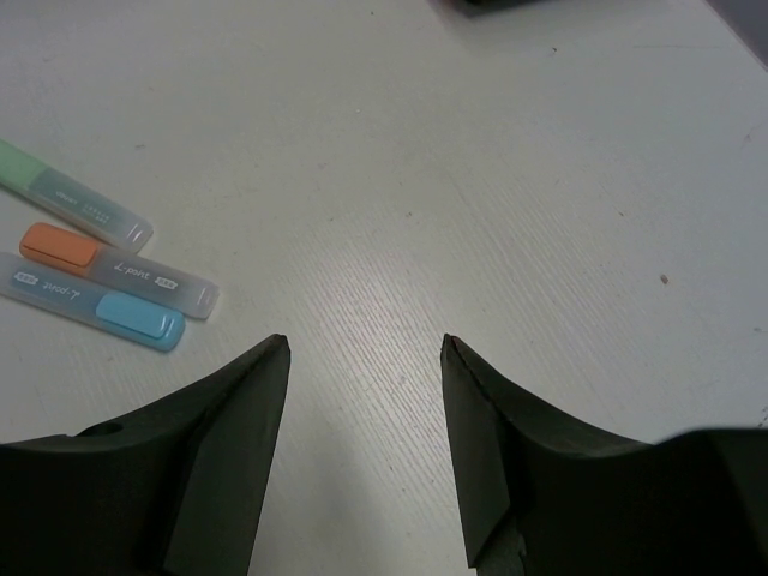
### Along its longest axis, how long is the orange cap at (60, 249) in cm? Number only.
4.2

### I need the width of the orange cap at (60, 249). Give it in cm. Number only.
2.2

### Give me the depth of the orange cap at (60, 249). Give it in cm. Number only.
27.2

